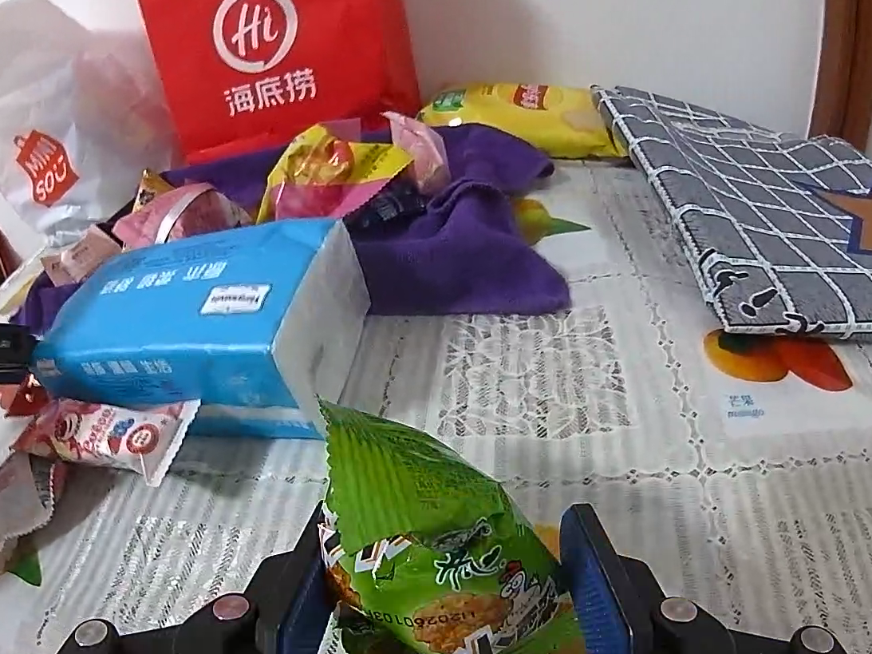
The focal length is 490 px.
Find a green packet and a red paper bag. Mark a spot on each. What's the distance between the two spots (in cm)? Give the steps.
Green packet: at (451, 592), depth ≈ 8.6 cm
Red paper bag: at (274, 16), depth ≈ 29.6 cm
Offset across the image ≈ 37.2 cm
Depth offset = 29.6 - 8.6 = 21.0 cm
Total distance = √(offset across the image² + depth offset²) = √(37.2² + 21.0²) = 42.7 cm
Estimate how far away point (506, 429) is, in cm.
18.4
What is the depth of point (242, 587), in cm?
14.7
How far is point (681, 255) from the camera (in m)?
0.256
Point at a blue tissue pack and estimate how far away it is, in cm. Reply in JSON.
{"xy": [247, 323], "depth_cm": 15.5}
